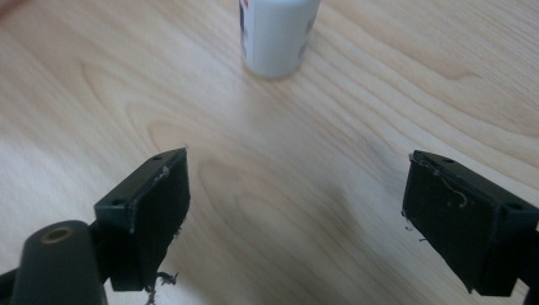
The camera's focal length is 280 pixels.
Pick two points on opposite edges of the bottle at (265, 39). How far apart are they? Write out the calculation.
Physical size: about 2.9 cm
Edge pixels: (240, 39), (308, 39)
Size in the image = 308 - 240 = 68 px
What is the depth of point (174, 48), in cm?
13.7
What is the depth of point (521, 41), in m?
0.157
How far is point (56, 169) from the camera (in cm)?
11.6
